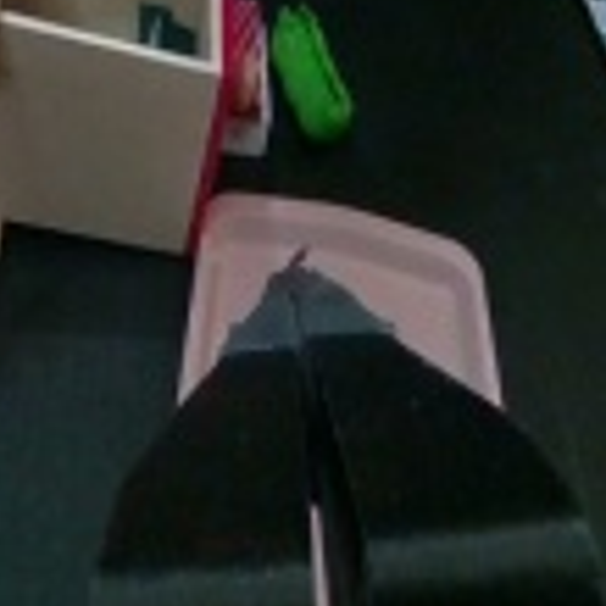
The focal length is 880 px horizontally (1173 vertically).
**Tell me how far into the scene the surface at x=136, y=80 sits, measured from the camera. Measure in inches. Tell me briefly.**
Looks like 16.5 in.

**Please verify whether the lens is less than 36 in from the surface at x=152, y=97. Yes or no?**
Yes

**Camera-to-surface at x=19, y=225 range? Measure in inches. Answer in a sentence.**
The depth is 18.7 in.

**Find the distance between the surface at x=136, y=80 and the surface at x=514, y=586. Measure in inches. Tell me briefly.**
Close to 15.0 in.

